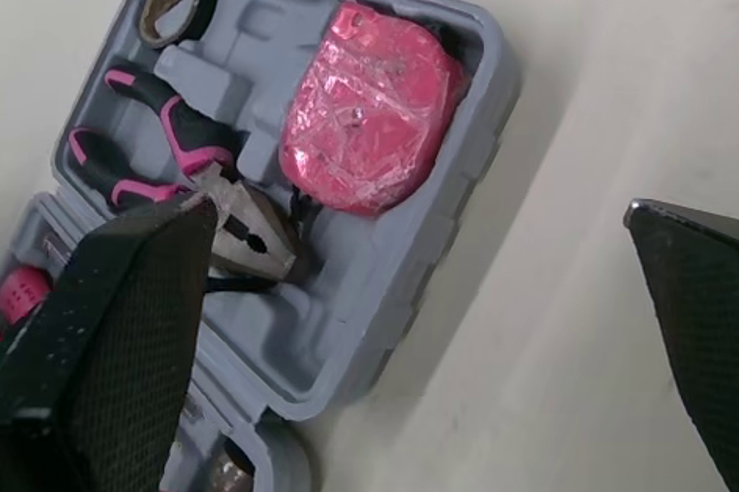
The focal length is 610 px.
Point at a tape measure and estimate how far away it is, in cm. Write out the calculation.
Pixel: (367, 112)
Edge pixels: (331, 208), (409, 21)
Size in the image = √((409 − 331)² + (208 − 21)²) = 203 px
True size ≈ 5.9 cm
Distance from the camera = focal length × true size ÷ size in the image = 610 × 5.9 ÷ 203 = 17.7 cm
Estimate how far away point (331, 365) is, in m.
0.163
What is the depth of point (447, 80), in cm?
16.4
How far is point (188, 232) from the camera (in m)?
0.089
